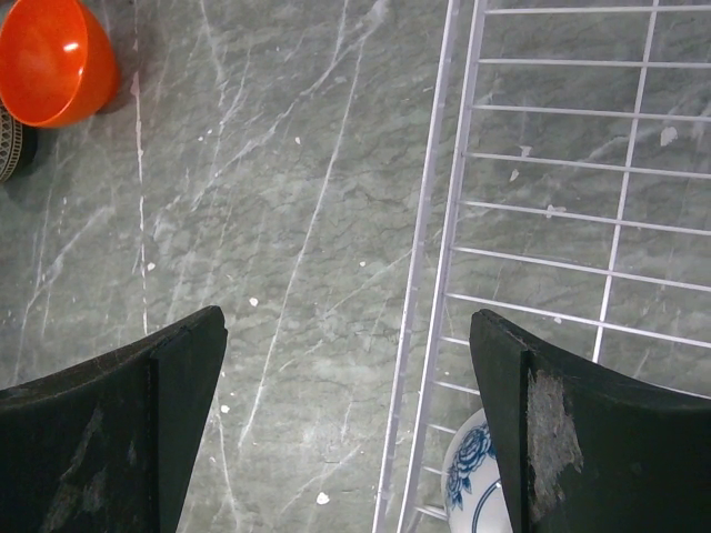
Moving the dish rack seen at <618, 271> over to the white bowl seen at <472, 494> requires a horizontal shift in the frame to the left.
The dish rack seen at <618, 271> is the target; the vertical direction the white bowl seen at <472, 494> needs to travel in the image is up.
